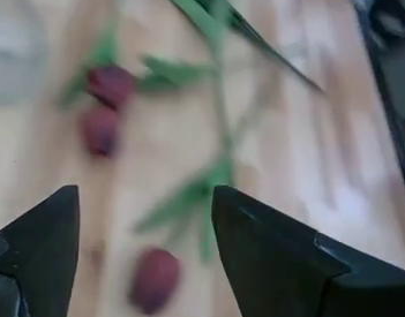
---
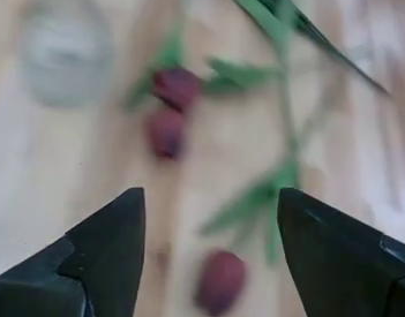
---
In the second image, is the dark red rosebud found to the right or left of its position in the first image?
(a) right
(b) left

a

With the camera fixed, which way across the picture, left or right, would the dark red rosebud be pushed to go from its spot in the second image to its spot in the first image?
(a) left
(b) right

a

